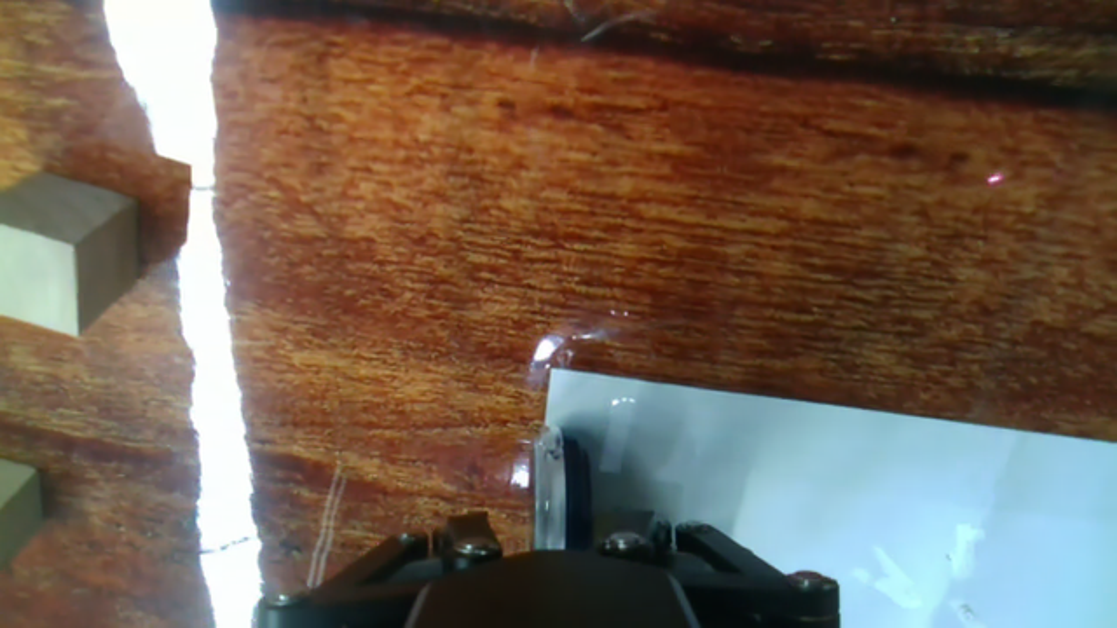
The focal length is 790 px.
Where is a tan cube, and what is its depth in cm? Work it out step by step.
Pixel: (67, 220)
Edge pixels: (69, 180), (69, 334)
Apparent span = 334 - 180 = 154 px
True span ≈ 4.5 cm
Distance = focal length × true span / apparent span = 790 × 4.5 / 154 = 23.1 cm
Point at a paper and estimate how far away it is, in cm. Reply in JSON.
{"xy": [952, 515], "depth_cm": 26.7}
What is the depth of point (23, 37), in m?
0.212
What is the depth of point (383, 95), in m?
0.211
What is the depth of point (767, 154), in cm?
21.0
